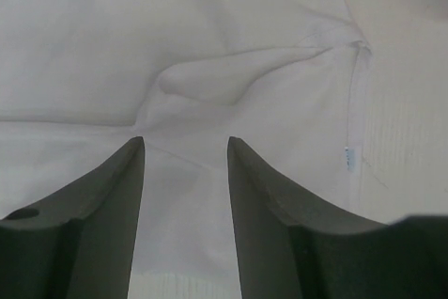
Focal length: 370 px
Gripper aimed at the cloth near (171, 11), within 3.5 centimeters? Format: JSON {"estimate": false}
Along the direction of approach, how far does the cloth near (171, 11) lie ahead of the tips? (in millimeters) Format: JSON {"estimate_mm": 169}
